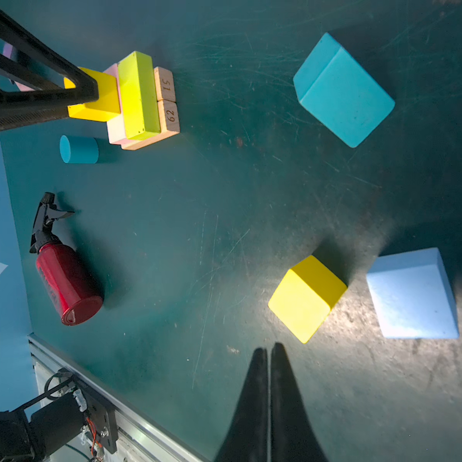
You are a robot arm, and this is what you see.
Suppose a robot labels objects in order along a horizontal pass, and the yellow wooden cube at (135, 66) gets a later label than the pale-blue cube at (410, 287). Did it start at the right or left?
Right
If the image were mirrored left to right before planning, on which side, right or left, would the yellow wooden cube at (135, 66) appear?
Right
